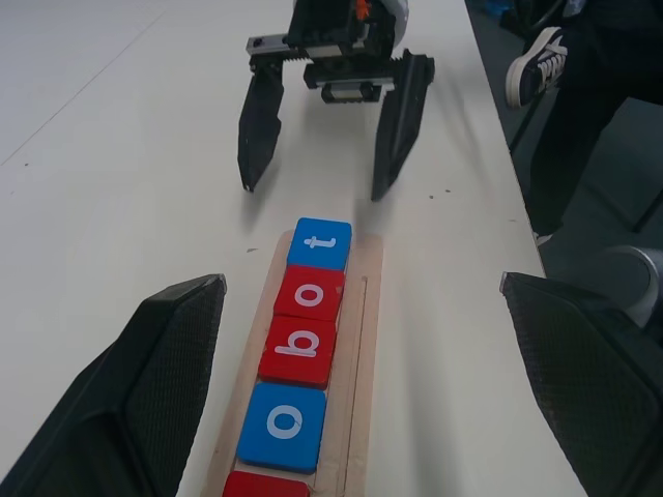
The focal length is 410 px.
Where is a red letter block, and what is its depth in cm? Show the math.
Position in the image: (297, 354)
Edges: (265, 346), (331, 356)
Span in pixels = sqrt((331 - 265)^2 + (356 - 346)^2) = 67 px
Real span: about 3.1 cm
Depth = focal length * real span / span in pixels = 410 * 3.1 / 67 = 19.0 cm
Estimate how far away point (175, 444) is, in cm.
7.2
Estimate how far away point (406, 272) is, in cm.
22.1
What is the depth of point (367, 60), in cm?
21.2
